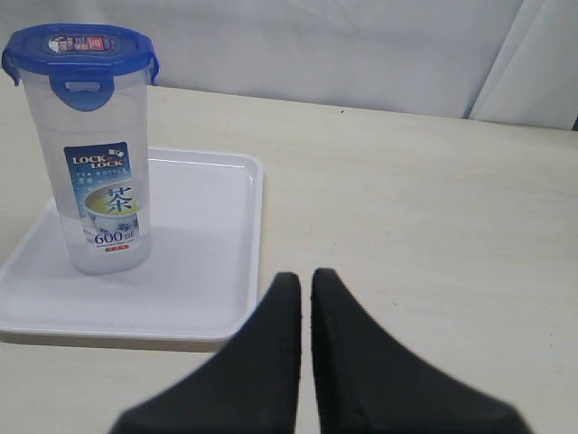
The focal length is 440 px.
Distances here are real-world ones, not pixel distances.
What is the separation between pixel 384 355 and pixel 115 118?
26.2 cm

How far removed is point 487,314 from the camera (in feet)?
1.282

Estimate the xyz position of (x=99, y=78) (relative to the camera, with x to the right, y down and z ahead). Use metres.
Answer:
(-0.111, -0.071, 0.265)

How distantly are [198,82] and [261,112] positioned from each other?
0.128 m

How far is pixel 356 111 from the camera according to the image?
719 millimetres

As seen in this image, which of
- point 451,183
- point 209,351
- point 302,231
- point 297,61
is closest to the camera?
point 209,351

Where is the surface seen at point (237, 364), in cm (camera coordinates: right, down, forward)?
(-0.8, 2.6, 7.1)

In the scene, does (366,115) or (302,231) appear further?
(366,115)

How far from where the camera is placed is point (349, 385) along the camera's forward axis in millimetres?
63

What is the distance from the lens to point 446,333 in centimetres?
36.7

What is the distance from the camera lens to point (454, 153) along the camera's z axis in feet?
2.099

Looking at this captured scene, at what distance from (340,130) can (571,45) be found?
1.189 feet

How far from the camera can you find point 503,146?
0.678 m

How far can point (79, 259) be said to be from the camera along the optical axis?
36.1 centimetres

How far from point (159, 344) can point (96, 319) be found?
0.172 feet

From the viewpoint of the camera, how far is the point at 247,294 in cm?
37.0

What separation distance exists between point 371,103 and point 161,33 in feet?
1.129

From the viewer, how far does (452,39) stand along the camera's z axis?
0.665m

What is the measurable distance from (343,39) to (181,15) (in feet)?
0.786

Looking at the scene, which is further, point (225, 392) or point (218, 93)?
point (218, 93)

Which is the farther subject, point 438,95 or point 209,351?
point 438,95

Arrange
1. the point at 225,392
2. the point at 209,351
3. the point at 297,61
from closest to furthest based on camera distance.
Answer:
1. the point at 225,392
2. the point at 209,351
3. the point at 297,61

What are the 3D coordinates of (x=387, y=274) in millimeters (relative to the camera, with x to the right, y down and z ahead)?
(92, 71, 413)
